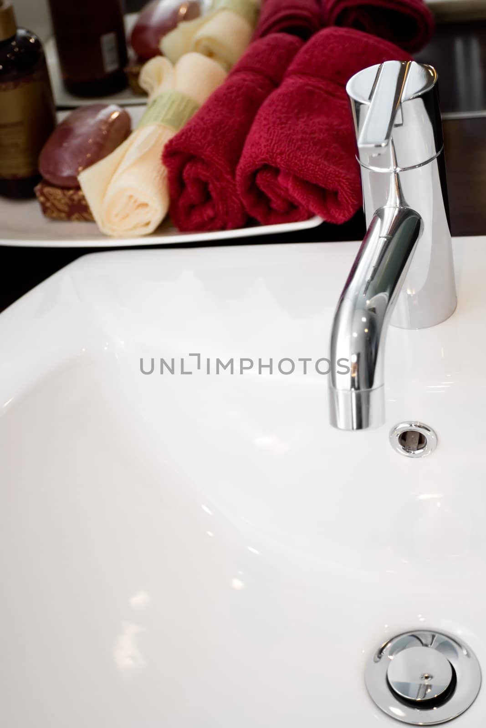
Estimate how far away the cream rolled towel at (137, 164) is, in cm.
66.1
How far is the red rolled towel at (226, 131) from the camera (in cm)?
63.9
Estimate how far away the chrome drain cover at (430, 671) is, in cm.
45.9
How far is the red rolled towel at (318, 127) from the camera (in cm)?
61.1
